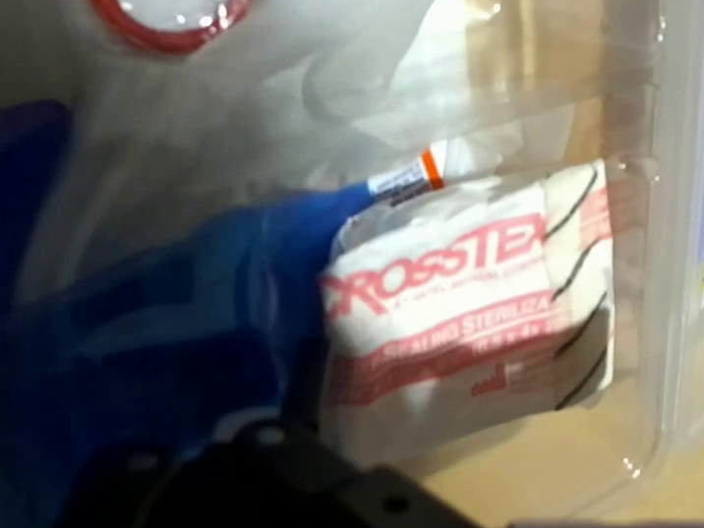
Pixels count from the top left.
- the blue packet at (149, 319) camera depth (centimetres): 14.2
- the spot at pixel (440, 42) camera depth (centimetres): 17.9
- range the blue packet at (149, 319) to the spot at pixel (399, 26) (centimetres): 8.7
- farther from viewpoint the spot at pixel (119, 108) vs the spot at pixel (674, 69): spot at pixel (674, 69)
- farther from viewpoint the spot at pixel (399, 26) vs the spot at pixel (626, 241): spot at pixel (626, 241)
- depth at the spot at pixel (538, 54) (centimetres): 19.5
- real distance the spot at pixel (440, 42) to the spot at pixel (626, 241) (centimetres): 8.2
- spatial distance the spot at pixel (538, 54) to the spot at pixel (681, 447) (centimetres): 20.9
